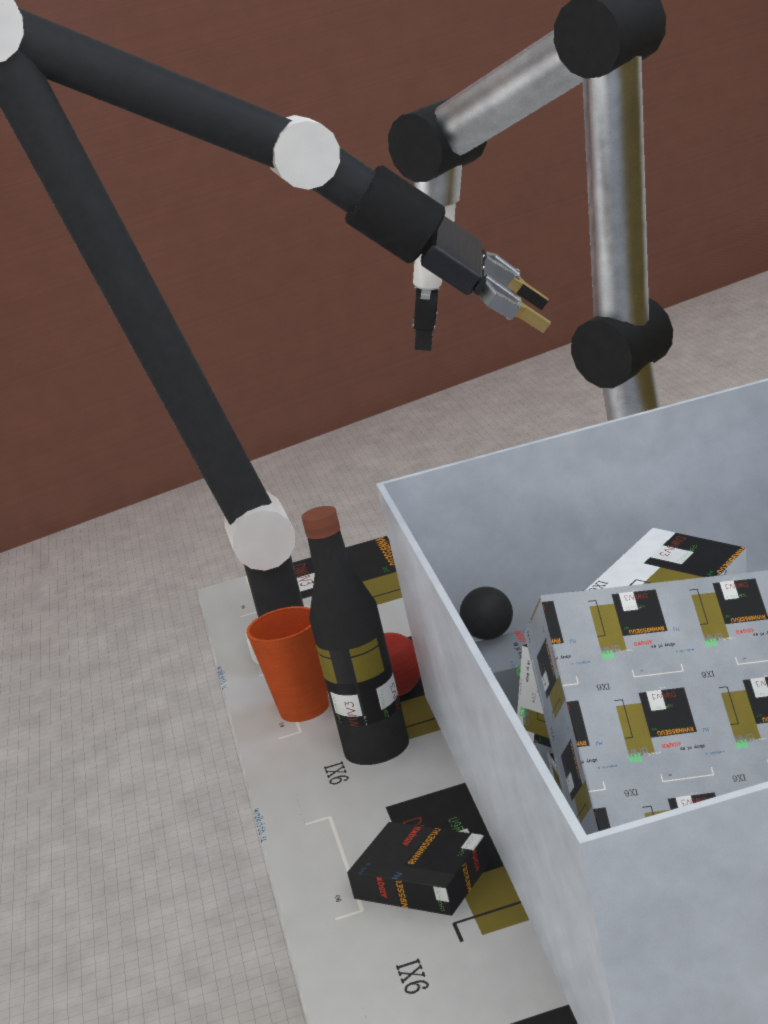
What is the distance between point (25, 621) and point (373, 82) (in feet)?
6.368

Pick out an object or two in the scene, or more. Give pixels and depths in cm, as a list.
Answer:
- bottle (352, 648): 128.2 cm
- cup (290, 662): 139.2 cm

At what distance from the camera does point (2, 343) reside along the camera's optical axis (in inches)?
166.84

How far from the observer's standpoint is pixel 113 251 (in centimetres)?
137.6

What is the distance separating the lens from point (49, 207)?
4206 millimetres

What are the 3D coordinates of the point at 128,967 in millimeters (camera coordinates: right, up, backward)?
(-413, -736, -2430)

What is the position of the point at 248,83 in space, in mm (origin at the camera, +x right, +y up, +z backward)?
(-395, 1248, -4377)

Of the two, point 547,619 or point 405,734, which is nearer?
point 547,619

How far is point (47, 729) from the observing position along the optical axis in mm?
3273

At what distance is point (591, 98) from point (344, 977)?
921 mm

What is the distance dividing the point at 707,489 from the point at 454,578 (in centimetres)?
24.9

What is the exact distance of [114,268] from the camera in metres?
1.381

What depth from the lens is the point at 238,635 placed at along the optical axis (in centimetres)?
163.1

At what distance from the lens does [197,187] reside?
14.382 ft

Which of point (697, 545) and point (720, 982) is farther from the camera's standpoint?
point (697, 545)

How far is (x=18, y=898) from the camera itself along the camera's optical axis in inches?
105.69

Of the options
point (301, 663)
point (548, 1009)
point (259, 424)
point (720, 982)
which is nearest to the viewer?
point (720, 982)

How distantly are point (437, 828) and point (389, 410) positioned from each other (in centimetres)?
367.7
